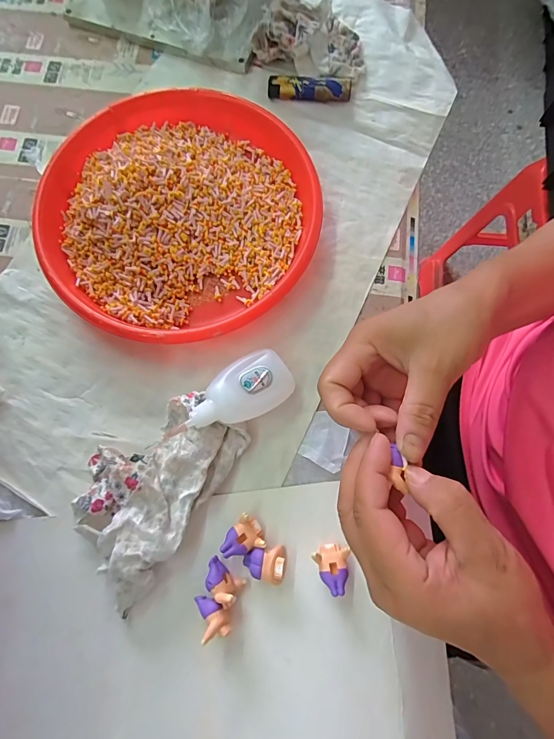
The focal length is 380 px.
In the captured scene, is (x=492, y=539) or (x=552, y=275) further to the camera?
(x=552, y=275)

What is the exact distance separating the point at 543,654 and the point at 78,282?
38.6 centimetres

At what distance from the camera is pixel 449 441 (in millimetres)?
358

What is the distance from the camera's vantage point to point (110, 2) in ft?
1.294

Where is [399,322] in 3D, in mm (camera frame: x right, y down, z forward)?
(76, -29, 234)

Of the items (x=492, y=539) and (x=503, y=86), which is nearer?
(x=492, y=539)

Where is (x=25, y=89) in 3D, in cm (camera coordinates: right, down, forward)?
(-25.6, -28.5, 38.2)

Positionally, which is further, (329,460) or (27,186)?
(27,186)

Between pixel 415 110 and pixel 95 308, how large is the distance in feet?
1.138

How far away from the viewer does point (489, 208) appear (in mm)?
745

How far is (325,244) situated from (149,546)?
281 mm

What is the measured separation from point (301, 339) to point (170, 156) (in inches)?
7.55

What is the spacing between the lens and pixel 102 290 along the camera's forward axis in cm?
31.3

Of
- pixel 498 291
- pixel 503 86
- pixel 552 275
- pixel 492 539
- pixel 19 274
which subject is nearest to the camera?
pixel 492 539

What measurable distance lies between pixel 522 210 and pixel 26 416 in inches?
31.01

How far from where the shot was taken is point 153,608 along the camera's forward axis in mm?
266

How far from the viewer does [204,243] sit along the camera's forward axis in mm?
322

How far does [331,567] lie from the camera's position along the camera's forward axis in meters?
0.263

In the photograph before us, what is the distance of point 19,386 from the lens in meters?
0.308

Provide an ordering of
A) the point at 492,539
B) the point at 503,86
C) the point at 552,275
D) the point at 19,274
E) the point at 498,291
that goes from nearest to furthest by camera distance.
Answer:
the point at 492,539, the point at 498,291, the point at 552,275, the point at 19,274, the point at 503,86

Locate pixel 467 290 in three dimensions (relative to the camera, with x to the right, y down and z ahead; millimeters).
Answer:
(122, -51, 240)

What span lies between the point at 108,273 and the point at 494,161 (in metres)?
1.315

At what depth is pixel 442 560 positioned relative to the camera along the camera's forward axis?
0.632 feet
